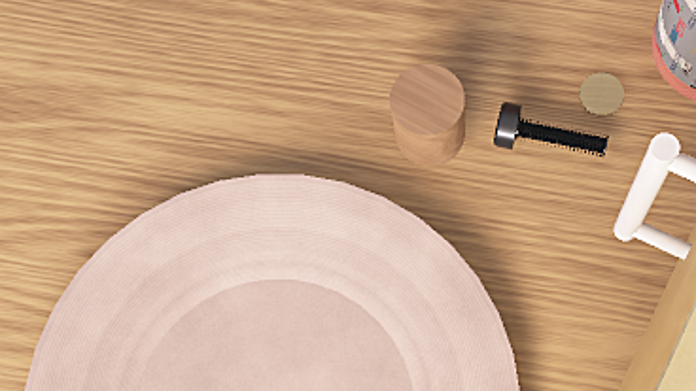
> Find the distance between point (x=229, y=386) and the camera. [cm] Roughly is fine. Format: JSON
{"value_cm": 63}
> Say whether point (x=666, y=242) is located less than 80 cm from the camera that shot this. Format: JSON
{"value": true}
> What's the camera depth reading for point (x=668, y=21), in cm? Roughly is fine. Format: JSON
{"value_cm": 61}
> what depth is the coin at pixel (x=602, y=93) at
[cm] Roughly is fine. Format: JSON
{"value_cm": 66}
